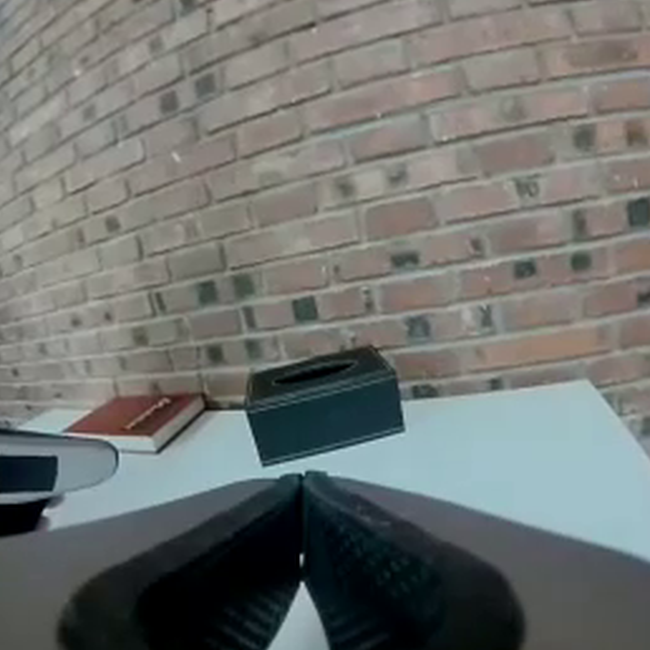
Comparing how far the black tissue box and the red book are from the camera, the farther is the red book.
